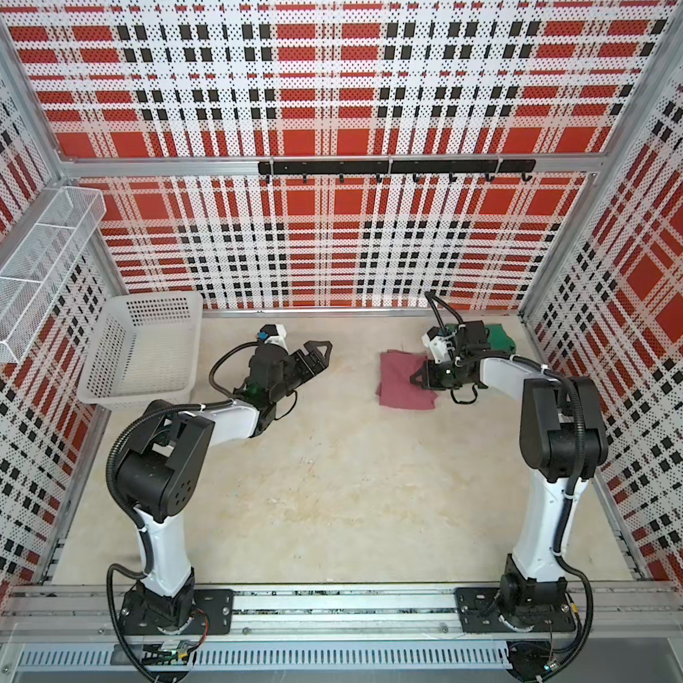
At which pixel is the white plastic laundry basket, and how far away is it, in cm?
(144, 347), 115.9 cm
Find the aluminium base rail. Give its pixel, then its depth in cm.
(93, 612), 76.4 cm
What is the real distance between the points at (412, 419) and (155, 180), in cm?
82.0
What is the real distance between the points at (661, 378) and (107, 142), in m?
1.215
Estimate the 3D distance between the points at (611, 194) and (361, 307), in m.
0.665
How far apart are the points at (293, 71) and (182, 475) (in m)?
0.745
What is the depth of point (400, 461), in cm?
93.9
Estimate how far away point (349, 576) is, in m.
0.796
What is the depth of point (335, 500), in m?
0.886
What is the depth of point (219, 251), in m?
1.126
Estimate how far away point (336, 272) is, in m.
1.191
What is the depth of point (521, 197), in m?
0.996
